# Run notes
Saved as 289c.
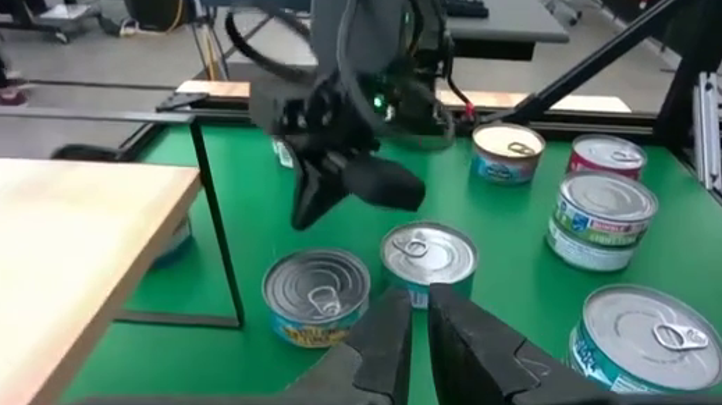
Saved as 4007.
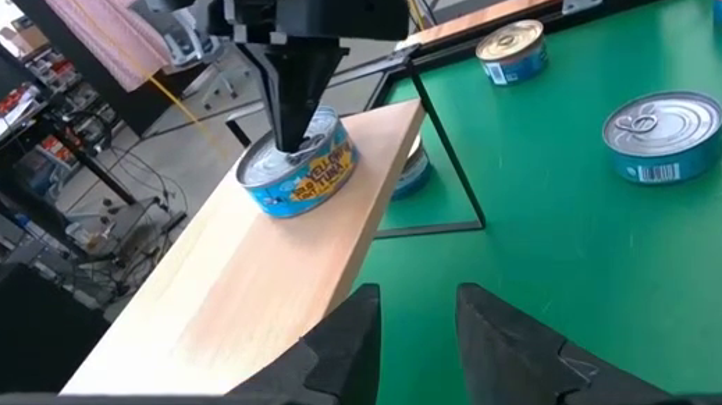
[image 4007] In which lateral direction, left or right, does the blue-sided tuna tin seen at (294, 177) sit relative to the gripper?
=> Left
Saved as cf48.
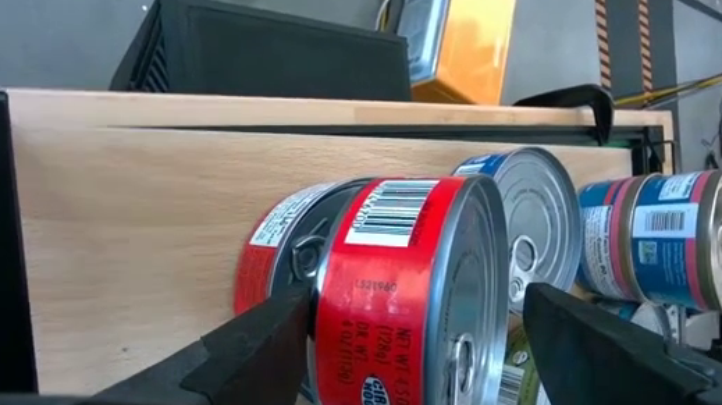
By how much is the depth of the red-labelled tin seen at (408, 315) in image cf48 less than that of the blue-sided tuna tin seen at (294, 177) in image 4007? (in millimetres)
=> 195 millimeters
